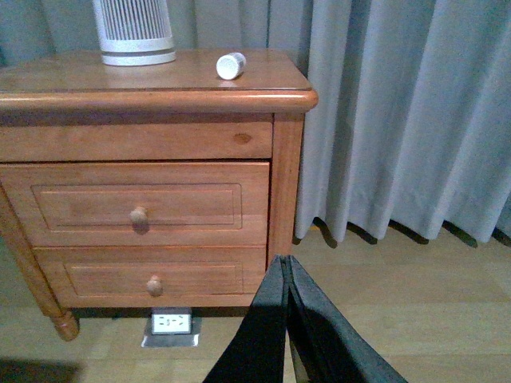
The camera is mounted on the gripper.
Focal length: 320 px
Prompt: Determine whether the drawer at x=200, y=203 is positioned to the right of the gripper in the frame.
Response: no

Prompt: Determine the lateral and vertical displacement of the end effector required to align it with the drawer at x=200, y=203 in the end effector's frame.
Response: 92mm left, 178mm down

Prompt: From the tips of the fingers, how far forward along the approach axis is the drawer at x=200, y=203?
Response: 327mm

